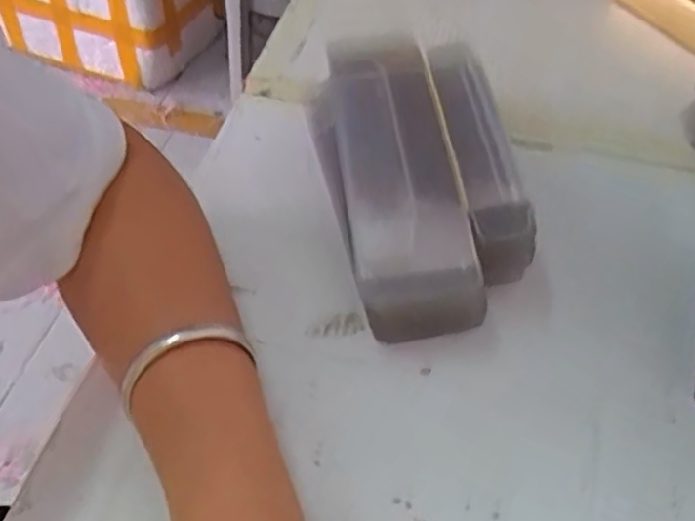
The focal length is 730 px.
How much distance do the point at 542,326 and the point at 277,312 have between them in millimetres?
134

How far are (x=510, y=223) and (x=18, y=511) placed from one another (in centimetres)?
24.6

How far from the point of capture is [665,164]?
1.505 feet

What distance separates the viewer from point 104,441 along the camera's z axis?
0.313 m

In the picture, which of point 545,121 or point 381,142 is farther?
point 545,121

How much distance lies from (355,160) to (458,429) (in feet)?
0.495

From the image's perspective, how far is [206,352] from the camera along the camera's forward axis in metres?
0.291

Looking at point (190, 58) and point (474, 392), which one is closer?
point (474, 392)

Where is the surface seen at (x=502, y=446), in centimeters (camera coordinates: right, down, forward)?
(6.8, 8.2, 32.4)

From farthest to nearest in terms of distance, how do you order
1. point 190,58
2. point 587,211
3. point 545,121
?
1. point 190,58
2. point 545,121
3. point 587,211

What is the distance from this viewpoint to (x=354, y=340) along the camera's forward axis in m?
0.360

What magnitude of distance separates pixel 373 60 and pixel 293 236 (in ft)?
0.410

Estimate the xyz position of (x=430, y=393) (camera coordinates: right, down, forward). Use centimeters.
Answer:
(3.9, 6.2, 34.3)

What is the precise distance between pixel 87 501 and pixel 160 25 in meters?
1.481

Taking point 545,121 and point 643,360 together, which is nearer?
point 643,360

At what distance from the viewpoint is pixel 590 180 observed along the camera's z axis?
45.2 centimetres

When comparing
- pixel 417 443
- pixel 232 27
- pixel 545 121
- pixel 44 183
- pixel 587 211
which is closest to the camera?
pixel 44 183

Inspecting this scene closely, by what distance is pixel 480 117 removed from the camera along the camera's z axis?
39.8 cm

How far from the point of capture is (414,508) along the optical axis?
302mm

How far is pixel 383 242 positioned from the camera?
0.358 metres

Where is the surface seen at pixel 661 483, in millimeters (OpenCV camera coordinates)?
(136, 97, 318)

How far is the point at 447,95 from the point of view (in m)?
0.418

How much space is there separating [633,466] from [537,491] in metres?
0.048
